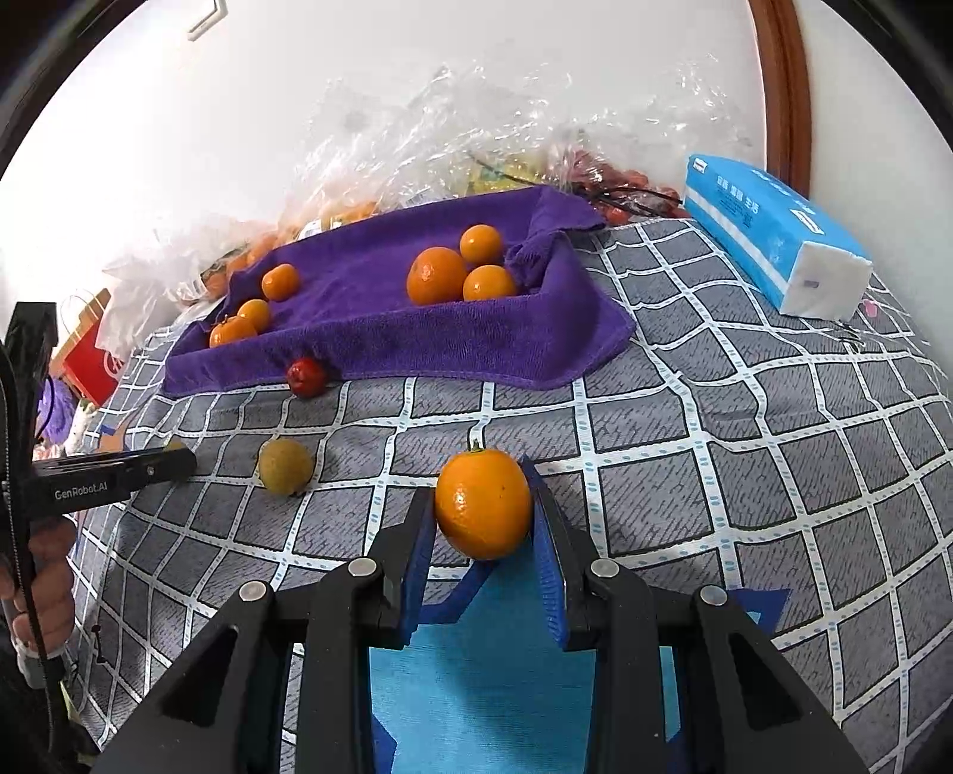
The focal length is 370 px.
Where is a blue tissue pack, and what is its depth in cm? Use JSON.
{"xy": [756, 213], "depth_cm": 16.1}
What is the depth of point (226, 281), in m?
0.43
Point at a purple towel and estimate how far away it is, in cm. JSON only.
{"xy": [432, 340], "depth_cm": 18.0}
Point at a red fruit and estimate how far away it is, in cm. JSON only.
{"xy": [305, 377], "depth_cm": 19.4}
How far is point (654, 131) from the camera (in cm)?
28.4
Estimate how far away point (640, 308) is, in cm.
20.1
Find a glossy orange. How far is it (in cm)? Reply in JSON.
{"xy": [481, 498], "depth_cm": 10.3}
